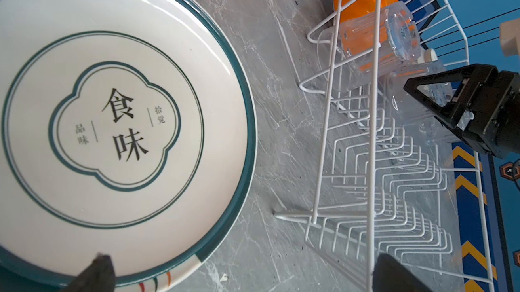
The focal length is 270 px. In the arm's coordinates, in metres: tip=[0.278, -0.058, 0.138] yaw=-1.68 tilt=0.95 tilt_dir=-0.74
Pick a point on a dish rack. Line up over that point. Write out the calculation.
Dish rack: at (370, 215)
Going straight down, the gripper lands at: (141, 236)
Offset right in the picture ≈ 0.127 m
Offset up in the picture ≈ 0.010 m
Picture right, in the arm's axes = (cos(yaw), sin(yaw)) = (cos(-1.68), sin(-1.68)) = (-0.109, -0.994)
Picture up, in the arm's axes = (-sin(yaw), cos(yaw)) = (0.994, -0.109)
Move = offset right * picture right + offset up * picture up = 0.127 * (-0.109, -0.994) + 0.010 * (0.994, -0.109) = (-0.004, -0.127) m
Target = tip + move = (0.278, -0.058) + (-0.004, -0.127) = (0.274, -0.185) m
Distance to move = sqrt((-0.004)^2 + (-0.127)^2) = 0.127 m
Already lined up (within 0.02 m)? 0.127 >= 0.02, so no
